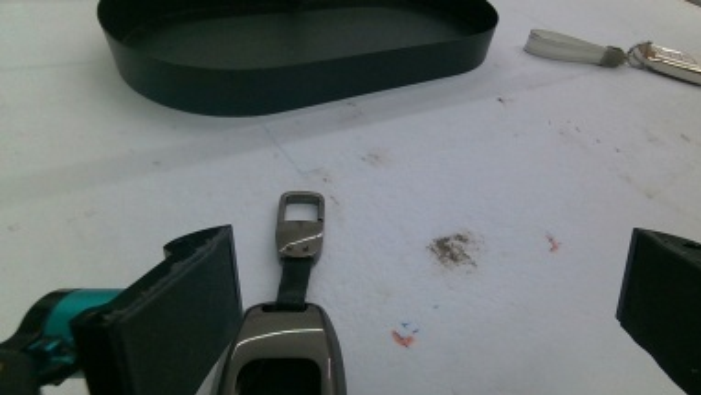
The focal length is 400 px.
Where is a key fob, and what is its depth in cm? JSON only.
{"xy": [279, 394], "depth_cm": 12.7}
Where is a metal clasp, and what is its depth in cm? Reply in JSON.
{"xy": [298, 234], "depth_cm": 17.7}
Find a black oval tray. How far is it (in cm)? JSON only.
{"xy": [200, 45], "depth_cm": 28.6}
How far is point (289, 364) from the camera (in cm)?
13.0
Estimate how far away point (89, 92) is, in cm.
23.5
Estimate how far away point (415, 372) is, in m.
0.151
